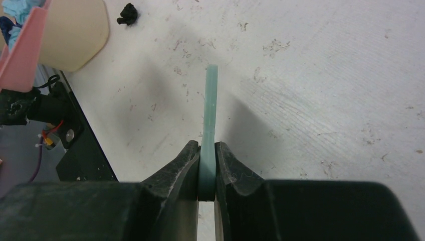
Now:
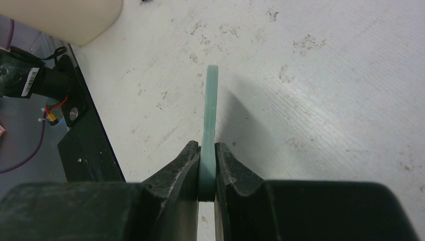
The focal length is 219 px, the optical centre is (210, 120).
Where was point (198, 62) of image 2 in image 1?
[182, 74]
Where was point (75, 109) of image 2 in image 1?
[71, 130]
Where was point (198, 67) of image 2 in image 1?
[182, 78]
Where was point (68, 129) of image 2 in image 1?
[66, 150]
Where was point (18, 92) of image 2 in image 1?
[16, 119]
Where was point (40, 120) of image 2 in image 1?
[37, 145]
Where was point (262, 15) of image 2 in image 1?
[234, 27]
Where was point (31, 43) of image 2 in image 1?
[25, 75]
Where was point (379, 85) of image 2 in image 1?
[337, 75]
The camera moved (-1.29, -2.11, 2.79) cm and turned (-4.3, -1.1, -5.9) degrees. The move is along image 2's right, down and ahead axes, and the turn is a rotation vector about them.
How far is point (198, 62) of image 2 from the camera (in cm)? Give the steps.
Same point in image 1: (182, 74)
Lens distortion: small
Without the rotation = (182, 74) rotated by (4.3, 1.1, 5.9) degrees = (192, 54)
Shift in y = 54 - 62 = -8 px, too small to triangulate
Estimated depth ≈ 35.0 cm
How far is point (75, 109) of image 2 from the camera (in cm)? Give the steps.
Same point in image 1: (71, 130)
Lens distortion: small
Without the rotation = (71, 130) rotated by (4.3, 1.1, 5.9) degrees = (77, 100)
Shift in y = 100 - 109 = -9 px, too small to triangulate
Estimated depth ≈ 47.5 cm
